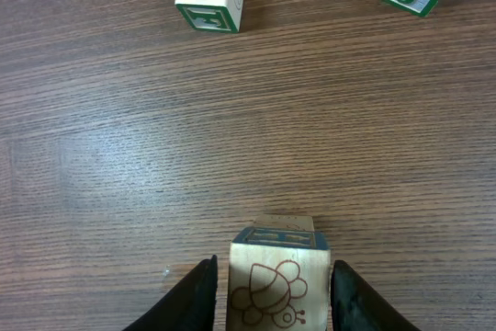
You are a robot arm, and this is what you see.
For the next grasp on the green-lettered cube at (212, 15), shift left or shift right?
Left.
Give the straight-line distance between the pale wooden cube at (279, 256) and the tool tip.
1.1 centimeters.
What forward distance along the approach axis separates the fingertips from the green-lettered cube at (212, 15)?
11.9 centimeters.
